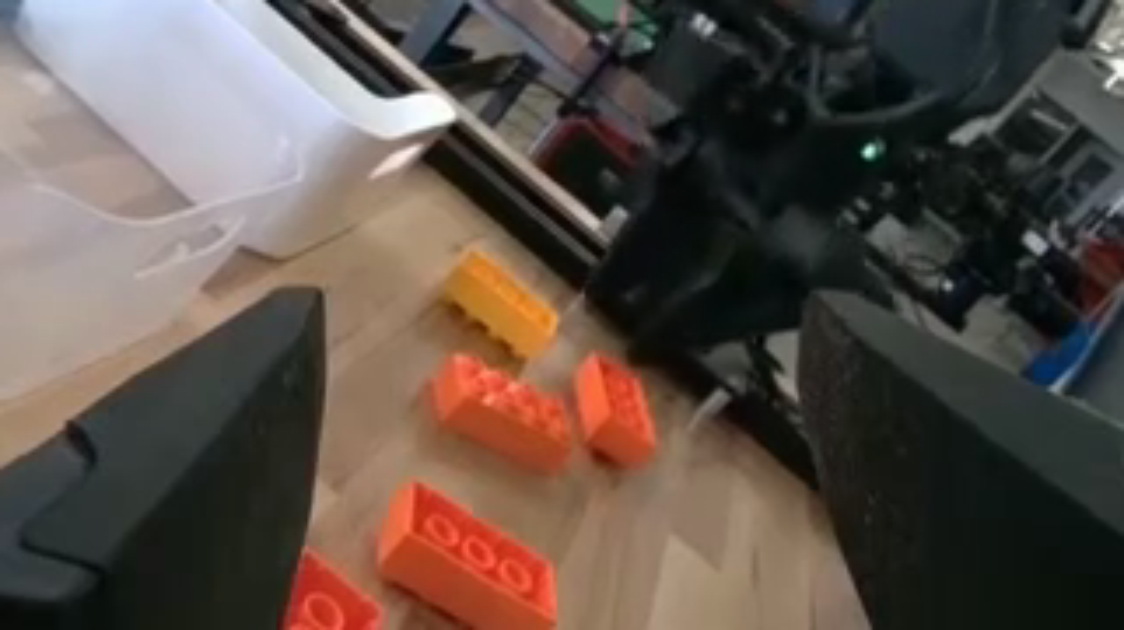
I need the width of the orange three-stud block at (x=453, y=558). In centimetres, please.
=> Around 3.4 centimetres
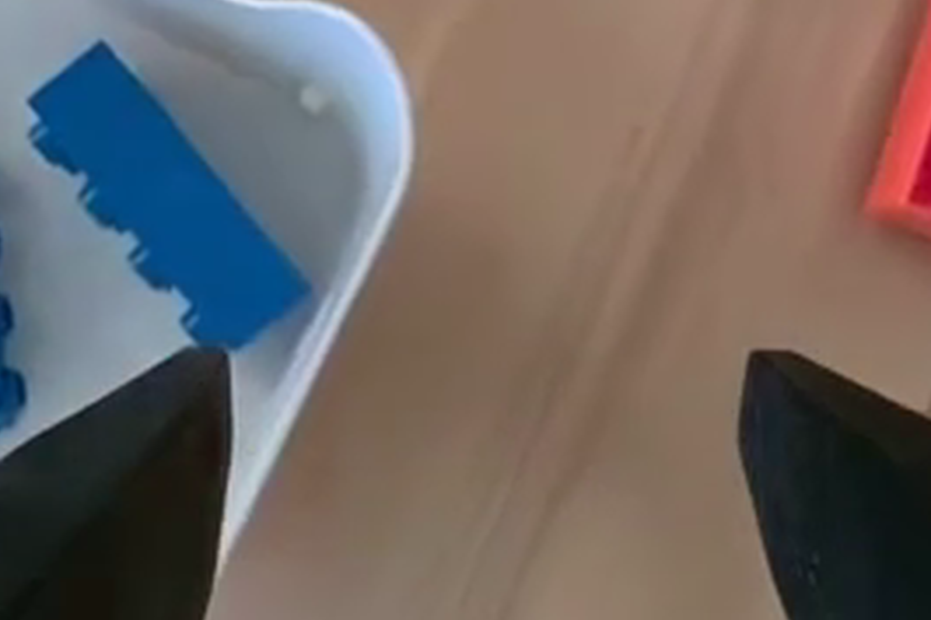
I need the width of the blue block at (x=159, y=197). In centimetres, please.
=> Around 1.9 centimetres
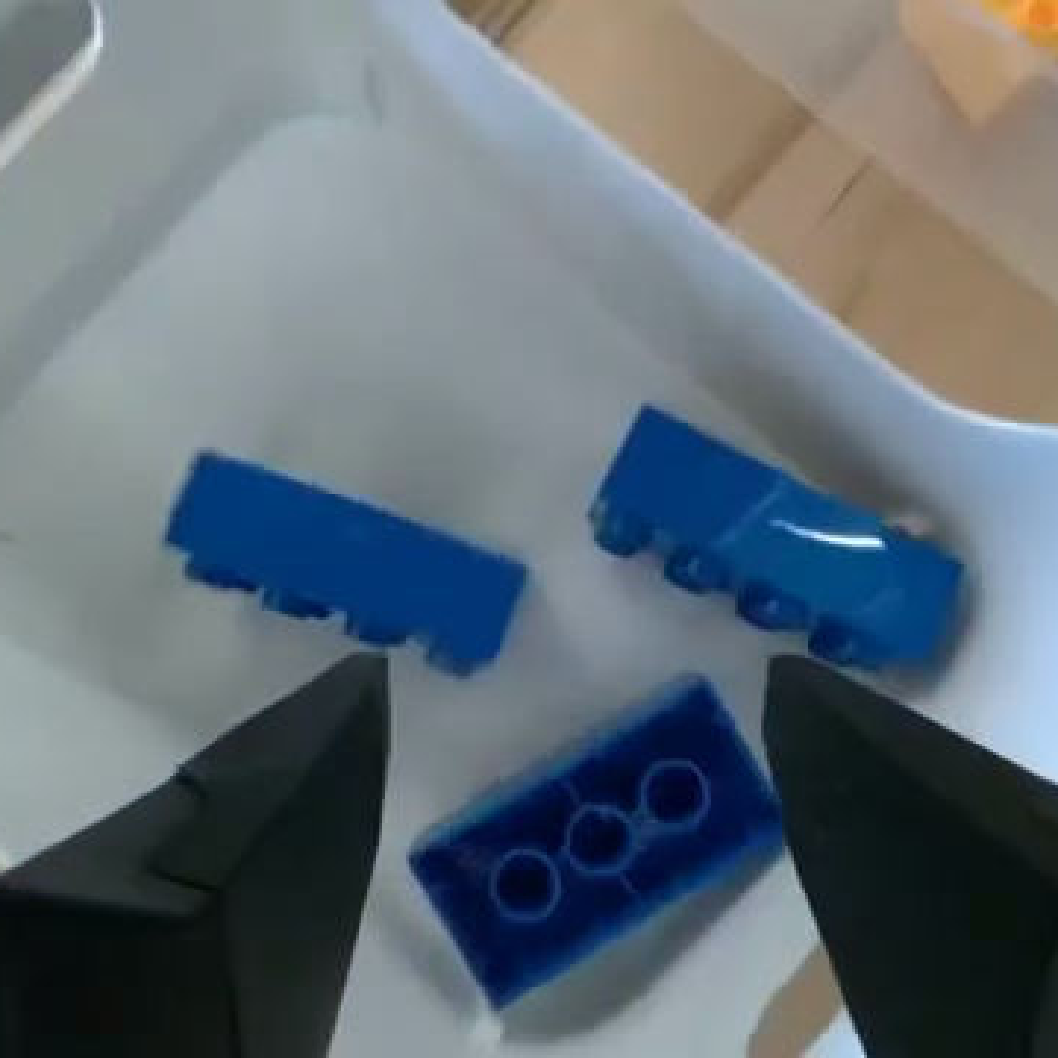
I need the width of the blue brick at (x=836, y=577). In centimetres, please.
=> Around 2.7 centimetres
